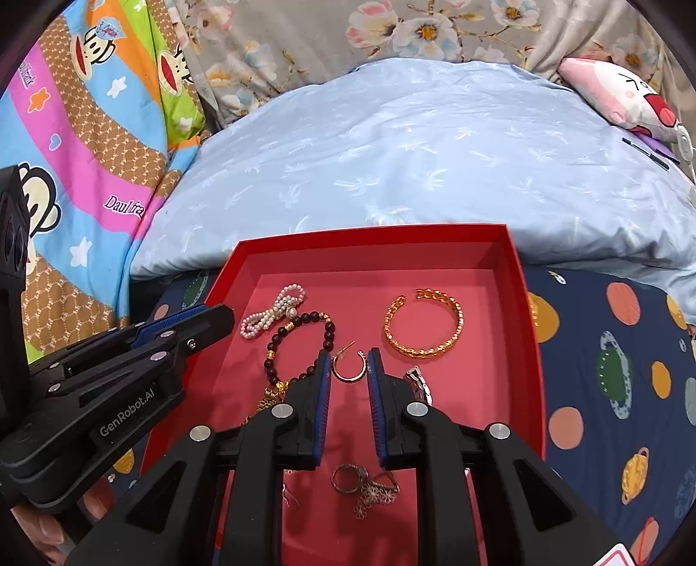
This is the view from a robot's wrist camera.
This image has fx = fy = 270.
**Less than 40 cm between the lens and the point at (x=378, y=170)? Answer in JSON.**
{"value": true}

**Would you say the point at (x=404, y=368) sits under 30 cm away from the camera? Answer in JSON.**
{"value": true}

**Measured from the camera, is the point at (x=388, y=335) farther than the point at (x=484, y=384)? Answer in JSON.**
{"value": true}

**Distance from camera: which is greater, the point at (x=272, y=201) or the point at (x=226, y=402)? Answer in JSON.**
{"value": "point at (x=272, y=201)"}

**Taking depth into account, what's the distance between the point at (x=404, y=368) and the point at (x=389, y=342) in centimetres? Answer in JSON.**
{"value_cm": 2.3}

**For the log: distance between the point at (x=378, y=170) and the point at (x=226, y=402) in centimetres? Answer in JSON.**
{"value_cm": 28.3}

